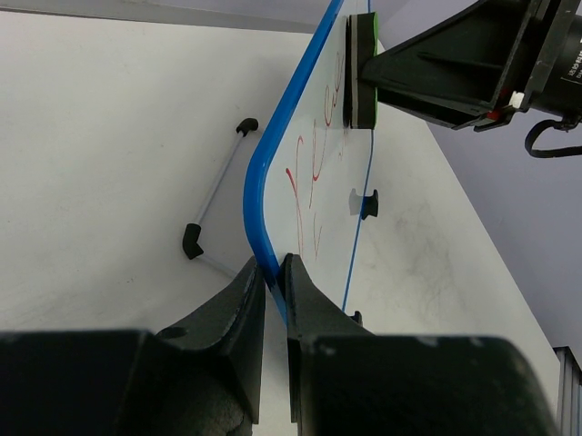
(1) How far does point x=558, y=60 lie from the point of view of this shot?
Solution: ~21.2cm.
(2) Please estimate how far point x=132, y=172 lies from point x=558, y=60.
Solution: ~28.0cm.
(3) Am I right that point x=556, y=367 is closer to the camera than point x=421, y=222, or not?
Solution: No.
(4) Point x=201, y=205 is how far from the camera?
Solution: ~27.5cm.
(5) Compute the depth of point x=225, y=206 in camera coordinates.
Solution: ~28.9cm.
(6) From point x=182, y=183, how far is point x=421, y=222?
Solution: ~35.8cm.
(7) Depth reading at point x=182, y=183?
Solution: ~27.0cm.
